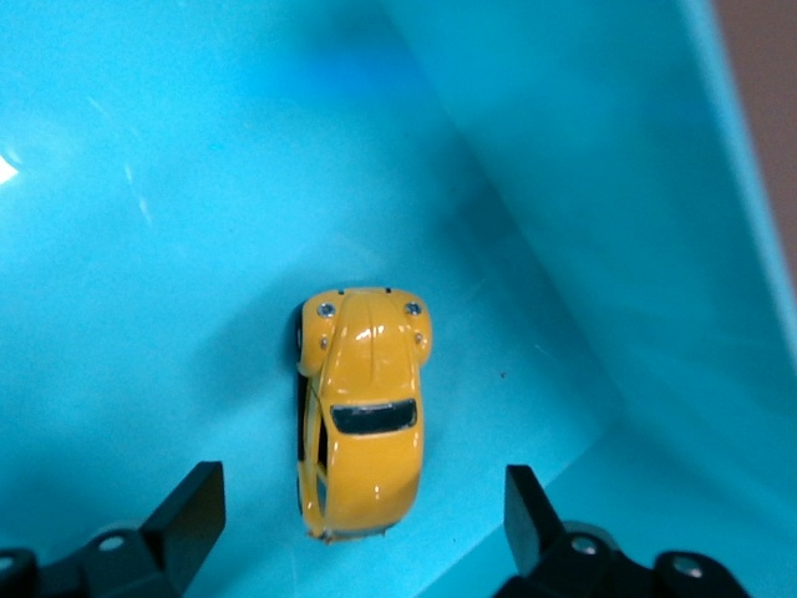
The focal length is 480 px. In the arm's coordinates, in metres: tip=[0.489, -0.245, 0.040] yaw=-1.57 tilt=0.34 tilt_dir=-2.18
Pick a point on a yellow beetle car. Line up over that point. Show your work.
Yellow beetle car: pixel (364, 339)
Spot straight below the gripper: (363, 460)
Error right in the picture ≈ 0.005 m
Error up in the picture ≈ 0.041 m
Picture right, in the arm's axes = (cos(yaw), sin(yaw)) = (cos(-1.57), sin(-1.57)) = (0.001, -1.000)
Picture up, in the arm's axes = (-sin(yaw), cos(yaw)) = (1.000, 0.001)
Move = error right * picture right + error up * picture up = 0.005 * (0.001, -1.000) + 0.041 * (1.000, 0.001) = (0.041, -0.005) m
Goal = tip + move = (0.489, -0.245) + (0.041, -0.005) = (0.530, -0.250) m
Distance to move = sqrt(0.041^2 + (-0.005)^2) = 0.041 m
Lined up before moving (within 0.02 m)? 0.041 >= 0.02, so no
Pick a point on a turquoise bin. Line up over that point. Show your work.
Turquoise bin: pixel (529, 165)
Spot straight below the gripper: (363, 460)
Error right in the picture ≈ 0.065 m
Error up in the picture ≈ 0.100 m
Picture right, in the arm's axes = (cos(yaw), sin(yaw)) = (cos(-1.57), sin(-1.57)) = (0.001, -1.000)
Picture up, in the arm's axes = (-sin(yaw), cos(yaw)) = (1.000, 0.001)
Move = error right * picture right + error up * picture up = 0.065 * (0.001, -1.000) + 0.100 * (1.000, 0.001) = (0.100, -0.065) m
Goal = tip + move = (0.489, -0.245) + (0.100, -0.065) = (0.589, -0.310) m
Distance to move = sqrt(0.100^2 + (-0.065)^2) = 0.119 m
Lined up before moving (within 0.02 m)? 0.119 >= 0.02, so no
